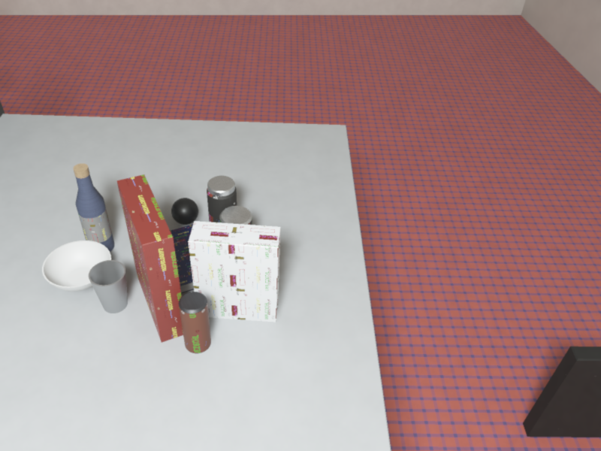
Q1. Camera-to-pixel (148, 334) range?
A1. The depth is 1.148 meters.

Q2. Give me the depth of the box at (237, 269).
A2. About 1.084 meters.

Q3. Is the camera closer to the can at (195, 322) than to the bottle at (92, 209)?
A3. yes

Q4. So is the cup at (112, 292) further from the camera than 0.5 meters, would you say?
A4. yes

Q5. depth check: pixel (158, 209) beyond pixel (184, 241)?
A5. no

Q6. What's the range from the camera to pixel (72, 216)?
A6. 1.403 meters, roughly.

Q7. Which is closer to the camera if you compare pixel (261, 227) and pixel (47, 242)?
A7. It looks like pixel (261, 227) is nearer.

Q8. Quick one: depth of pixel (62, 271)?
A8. Looks like 1.253 meters.

